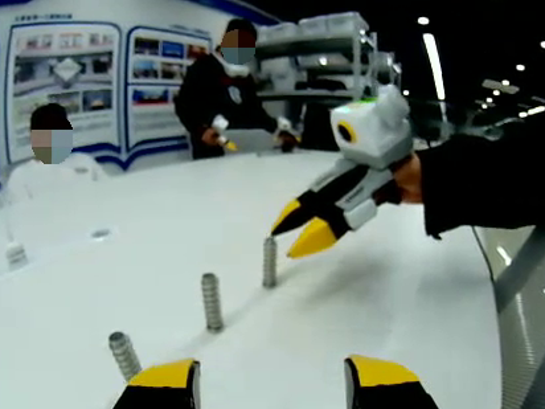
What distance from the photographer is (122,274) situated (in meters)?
0.32

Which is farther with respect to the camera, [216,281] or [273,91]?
[273,91]

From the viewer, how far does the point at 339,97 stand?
7.553 feet

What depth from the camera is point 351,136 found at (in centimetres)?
27.3

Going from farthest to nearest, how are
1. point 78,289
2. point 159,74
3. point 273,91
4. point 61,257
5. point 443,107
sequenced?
point 443,107 > point 273,91 > point 159,74 > point 61,257 > point 78,289

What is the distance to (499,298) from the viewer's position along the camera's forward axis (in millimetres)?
278

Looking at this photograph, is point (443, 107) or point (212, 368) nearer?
point (212, 368)

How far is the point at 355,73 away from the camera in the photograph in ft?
6.79

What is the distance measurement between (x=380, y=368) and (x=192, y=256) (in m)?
0.33

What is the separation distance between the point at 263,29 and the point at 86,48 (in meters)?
1.77

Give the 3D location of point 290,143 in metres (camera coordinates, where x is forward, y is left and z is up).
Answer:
(1.711, -0.111, 0.378)

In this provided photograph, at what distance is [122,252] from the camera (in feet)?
1.23

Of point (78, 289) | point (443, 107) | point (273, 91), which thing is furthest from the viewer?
point (443, 107)

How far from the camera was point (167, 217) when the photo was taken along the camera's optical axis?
1.720ft

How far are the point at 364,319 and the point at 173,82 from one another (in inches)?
102.08

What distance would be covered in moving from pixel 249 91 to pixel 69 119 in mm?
1354

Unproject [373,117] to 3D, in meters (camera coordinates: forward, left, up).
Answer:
(0.254, -0.098, 0.087)

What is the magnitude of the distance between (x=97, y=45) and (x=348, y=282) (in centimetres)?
236.1

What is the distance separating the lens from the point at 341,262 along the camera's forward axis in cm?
36.5

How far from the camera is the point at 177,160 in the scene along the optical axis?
8.305ft

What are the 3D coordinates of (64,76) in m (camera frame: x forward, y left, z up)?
(1.471, 1.494, 0.981)

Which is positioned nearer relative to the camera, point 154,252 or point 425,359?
point 425,359

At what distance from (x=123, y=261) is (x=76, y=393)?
22.6cm
